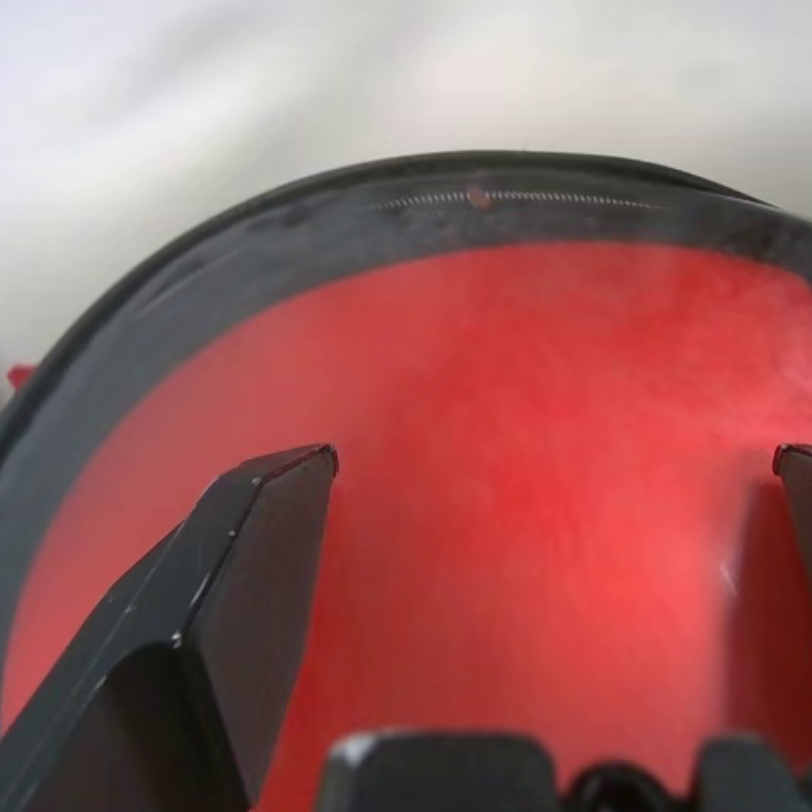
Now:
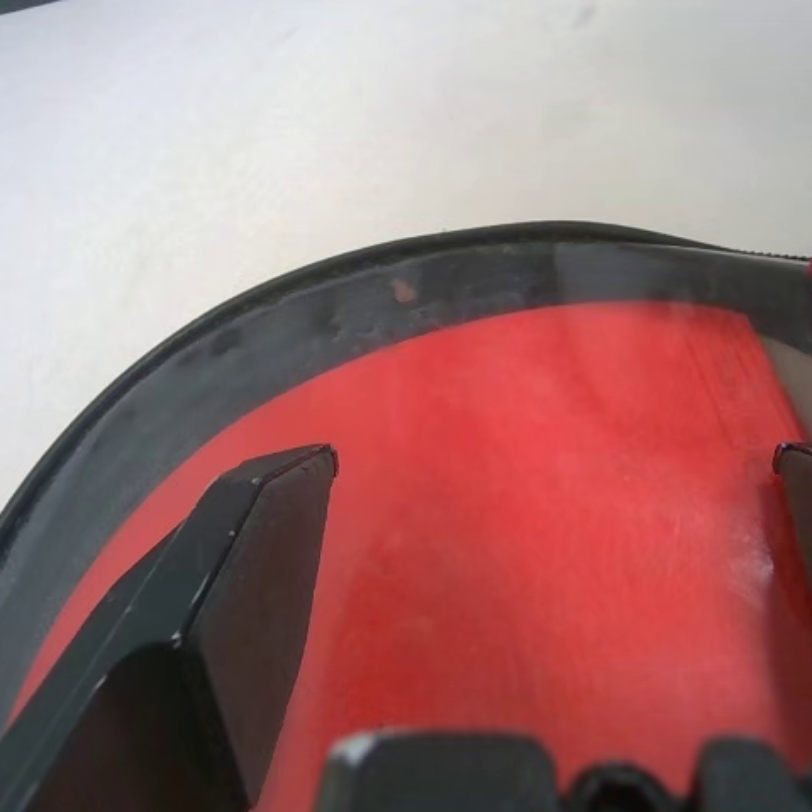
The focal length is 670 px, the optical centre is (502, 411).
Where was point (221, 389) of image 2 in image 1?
[284, 265]
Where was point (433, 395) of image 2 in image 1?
[490, 302]
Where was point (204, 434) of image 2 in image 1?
[262, 305]
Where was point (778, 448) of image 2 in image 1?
on the gripper
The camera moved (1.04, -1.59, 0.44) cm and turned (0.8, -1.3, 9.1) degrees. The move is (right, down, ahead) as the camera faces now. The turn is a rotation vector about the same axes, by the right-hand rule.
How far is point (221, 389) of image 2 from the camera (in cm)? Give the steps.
In image 1: (284, 265)
Lens distortion: small
With the camera's turn undone = (284, 265) rotated by (-0.8, 1.3, -9.1) degrees = (282, 310)
Parallax in y = 310 - 389 = -79 px
Pixels from centre = 310 - 411 = -101 px
Depth = (focal length · move down - pixels from centre · move ahead) / parallax = (670 · (-1.59) - (-101) · 0.44) / (-79) = (-1065.3 - (-44.44)) / (-79) = -1020.86 / (-79) = 12.9 cm
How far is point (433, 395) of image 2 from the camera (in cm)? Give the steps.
In image 1: (490, 302)
Lens distortion: small
With the camera's turn undone = (490, 302) rotated by (-0.8, 1.3, -9.1) degrees = (489, 314)
Parallax in y = 314 - 395 = -81 px
Pixels from centre = 314 - 411 = -97 px
Depth = (focal length · move down - pixels from centre · move ahead) / parallax = (670 · (-1.59) - (-97) · 0.44) / (-81) = (-1065.3 - (-42.68)) / (-81) = -1022.62 / (-81) = 12.6 cm
